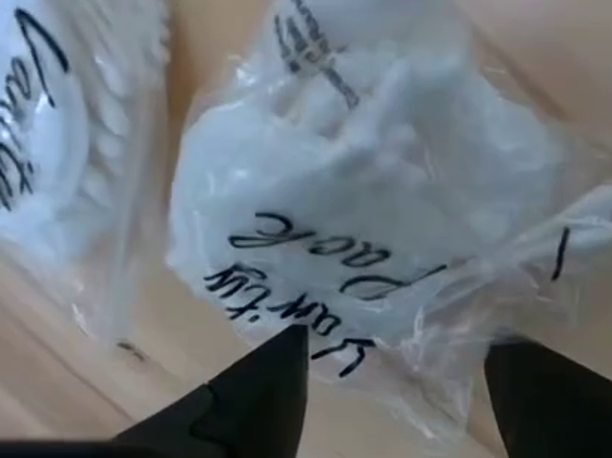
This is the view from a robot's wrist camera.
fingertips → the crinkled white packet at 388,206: 4 centimetres
